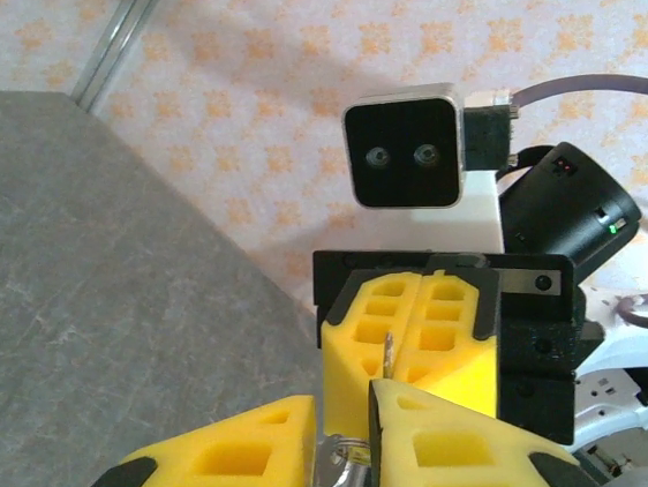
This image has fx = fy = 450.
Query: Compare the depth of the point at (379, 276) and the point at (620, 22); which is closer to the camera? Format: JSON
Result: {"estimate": "point at (379, 276)"}
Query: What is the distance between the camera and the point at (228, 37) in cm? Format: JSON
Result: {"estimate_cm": 73.6}
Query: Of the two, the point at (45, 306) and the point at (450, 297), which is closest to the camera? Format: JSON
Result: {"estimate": "point at (450, 297)"}
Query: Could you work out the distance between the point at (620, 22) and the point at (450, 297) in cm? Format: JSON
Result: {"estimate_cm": 66.0}
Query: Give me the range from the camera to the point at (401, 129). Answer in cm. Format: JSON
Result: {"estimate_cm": 15.9}
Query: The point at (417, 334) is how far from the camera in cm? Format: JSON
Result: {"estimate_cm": 12.5}
